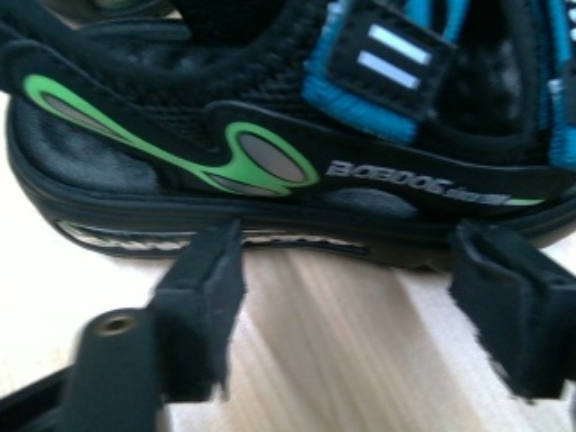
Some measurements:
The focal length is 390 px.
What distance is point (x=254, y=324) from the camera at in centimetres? Around 12.3 cm
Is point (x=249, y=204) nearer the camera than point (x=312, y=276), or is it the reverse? Point (x=249, y=204)
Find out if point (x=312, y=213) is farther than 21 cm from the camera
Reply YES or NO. NO
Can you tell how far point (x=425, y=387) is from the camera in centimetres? Around 11.4 cm
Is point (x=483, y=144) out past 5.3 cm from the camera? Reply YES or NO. YES
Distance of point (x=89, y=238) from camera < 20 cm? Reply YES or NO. YES
